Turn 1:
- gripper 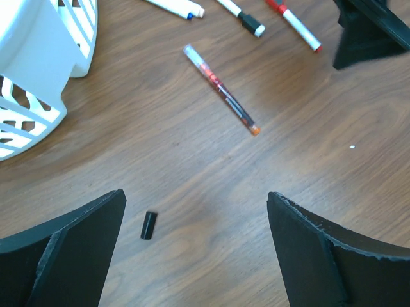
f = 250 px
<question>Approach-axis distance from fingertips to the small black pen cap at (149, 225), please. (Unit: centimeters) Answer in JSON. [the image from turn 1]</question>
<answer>{"result_cm": 4.9}</answer>
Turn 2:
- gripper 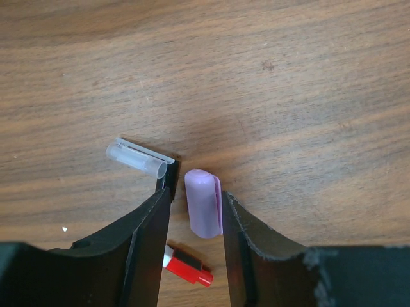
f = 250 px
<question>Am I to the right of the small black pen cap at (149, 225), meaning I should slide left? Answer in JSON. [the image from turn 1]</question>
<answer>{"result": true}</answer>
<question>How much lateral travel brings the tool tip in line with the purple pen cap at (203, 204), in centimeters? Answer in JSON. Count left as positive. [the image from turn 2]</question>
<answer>{"left_cm": -0.5}</answer>
